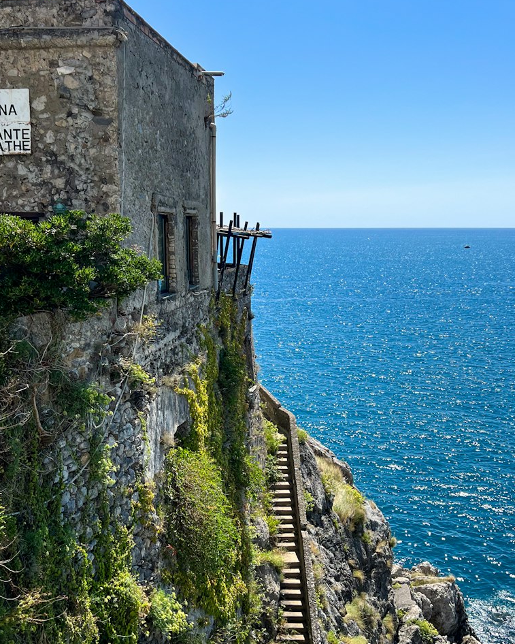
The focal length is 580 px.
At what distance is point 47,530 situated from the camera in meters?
8.25

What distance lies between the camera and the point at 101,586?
9.38m

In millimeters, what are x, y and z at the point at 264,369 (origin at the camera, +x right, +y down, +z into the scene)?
(730, 4669, 57957)

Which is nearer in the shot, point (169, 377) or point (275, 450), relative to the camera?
point (169, 377)

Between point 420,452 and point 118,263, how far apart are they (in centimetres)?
3586

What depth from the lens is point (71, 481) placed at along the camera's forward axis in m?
8.95

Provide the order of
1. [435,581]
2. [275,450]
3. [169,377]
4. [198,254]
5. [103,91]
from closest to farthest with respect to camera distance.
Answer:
1. [103,91]
2. [169,377]
3. [198,254]
4. [275,450]
5. [435,581]

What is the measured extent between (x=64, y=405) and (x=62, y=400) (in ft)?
0.26

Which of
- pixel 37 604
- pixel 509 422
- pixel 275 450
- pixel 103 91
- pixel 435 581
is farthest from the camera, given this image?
pixel 509 422

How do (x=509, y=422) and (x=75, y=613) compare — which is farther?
(x=509, y=422)

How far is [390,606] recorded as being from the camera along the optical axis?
2437 cm

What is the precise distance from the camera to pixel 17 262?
8.56 meters

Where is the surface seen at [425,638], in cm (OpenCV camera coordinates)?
(692, 1305, 2447)

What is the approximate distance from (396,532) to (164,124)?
28.1 m

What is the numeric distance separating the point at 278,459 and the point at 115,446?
1234 centimetres

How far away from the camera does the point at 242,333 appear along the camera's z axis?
20152 mm

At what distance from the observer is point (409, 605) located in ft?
83.2

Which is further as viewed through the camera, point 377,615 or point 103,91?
point 377,615

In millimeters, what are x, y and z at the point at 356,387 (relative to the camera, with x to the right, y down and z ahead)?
(8951, 5908, 52922)

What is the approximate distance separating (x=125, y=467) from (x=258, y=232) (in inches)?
459

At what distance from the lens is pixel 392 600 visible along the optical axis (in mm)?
24766

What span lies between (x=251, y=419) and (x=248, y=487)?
9.03 ft

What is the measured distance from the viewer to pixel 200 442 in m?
14.4
